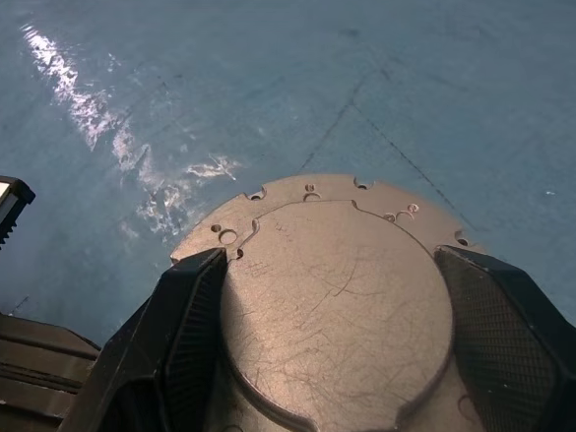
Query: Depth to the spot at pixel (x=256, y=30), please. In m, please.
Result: About 0.261 m.
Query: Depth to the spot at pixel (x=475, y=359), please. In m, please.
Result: About 0.081 m.
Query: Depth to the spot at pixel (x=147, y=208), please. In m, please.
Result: About 0.197 m.
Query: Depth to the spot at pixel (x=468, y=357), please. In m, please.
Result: About 0.083 m.
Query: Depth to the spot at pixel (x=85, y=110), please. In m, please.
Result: About 0.254 m.
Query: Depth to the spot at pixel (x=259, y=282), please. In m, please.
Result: About 0.093 m.
